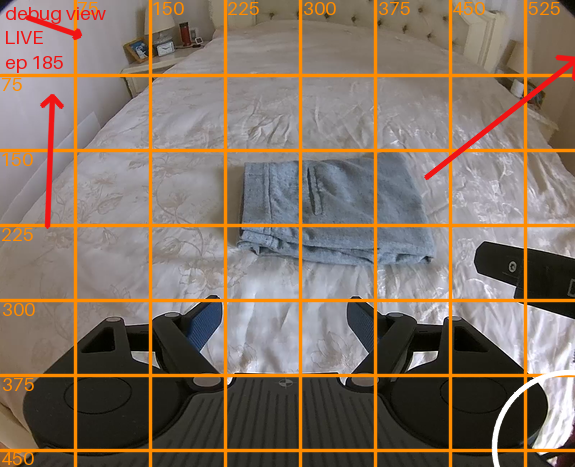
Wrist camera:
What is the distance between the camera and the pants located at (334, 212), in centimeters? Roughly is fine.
roughly 39 centimetres
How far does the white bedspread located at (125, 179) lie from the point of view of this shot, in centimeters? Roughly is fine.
roughly 48 centimetres
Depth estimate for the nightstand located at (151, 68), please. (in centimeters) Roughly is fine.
roughly 123 centimetres
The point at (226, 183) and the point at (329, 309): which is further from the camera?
the point at (226, 183)
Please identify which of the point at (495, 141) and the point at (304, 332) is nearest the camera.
the point at (304, 332)
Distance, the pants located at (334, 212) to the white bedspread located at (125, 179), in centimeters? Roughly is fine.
roughly 43 centimetres
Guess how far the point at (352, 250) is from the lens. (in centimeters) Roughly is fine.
roughly 37 centimetres
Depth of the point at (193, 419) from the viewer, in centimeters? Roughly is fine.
roughly 5 centimetres
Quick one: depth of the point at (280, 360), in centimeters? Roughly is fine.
roughly 30 centimetres
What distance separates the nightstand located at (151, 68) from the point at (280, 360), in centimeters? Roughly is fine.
roughly 176 centimetres
